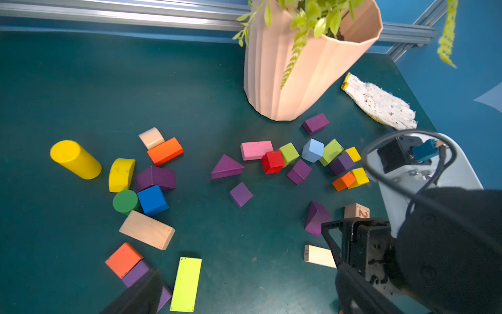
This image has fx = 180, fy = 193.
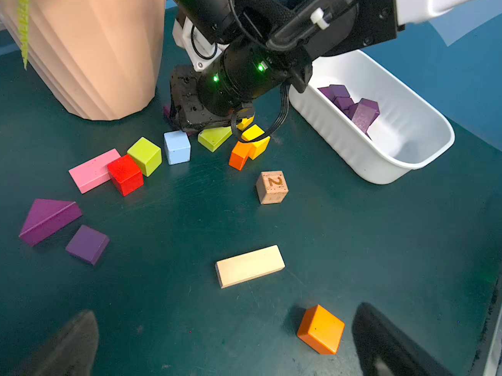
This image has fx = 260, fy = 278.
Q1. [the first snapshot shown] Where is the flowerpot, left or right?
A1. right

